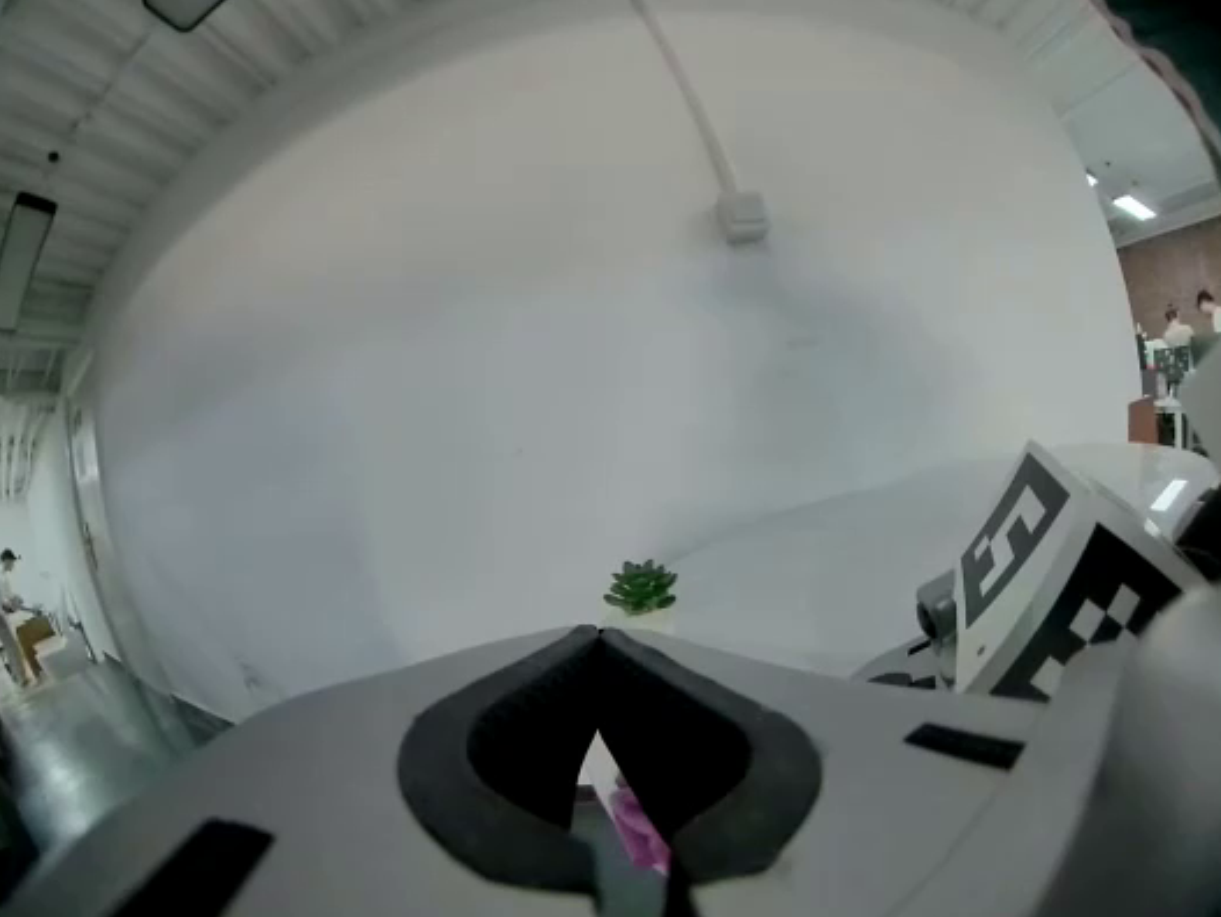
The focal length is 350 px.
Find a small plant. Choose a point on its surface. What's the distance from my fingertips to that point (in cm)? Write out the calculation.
Where the fingertips would meet: at (614, 616), depth ≈ 11.0 cm
Small plant: at (641, 593), depth ≈ 33.4 cm
Ahead = object depth − fingertip depth = 33.4 − 11.0 = 22.4 cm
Right of the fingertips ≈ 4.3 cm
Down from the fingertips ≈ 8.4 cm
Straight-line distance = √(ahead² + right² + down²) = √(22.4² + 4.3² + 8.4²) = 24.3 cm
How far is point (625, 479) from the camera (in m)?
0.667
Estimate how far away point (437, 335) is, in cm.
67.4
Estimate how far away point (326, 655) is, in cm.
78.2
